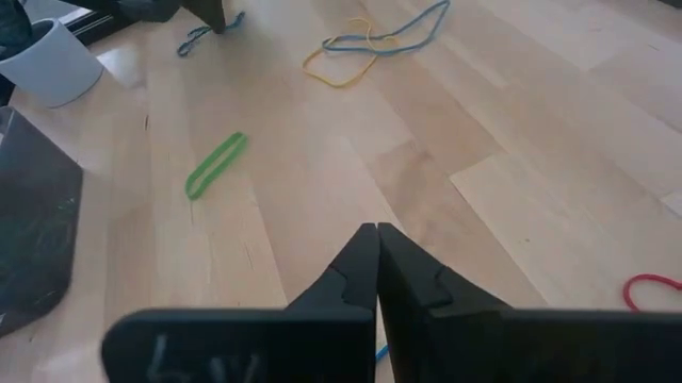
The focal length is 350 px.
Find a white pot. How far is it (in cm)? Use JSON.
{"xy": [55, 69], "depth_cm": 44.1}
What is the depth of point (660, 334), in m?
0.03
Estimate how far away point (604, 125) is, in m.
0.24
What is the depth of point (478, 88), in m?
0.29
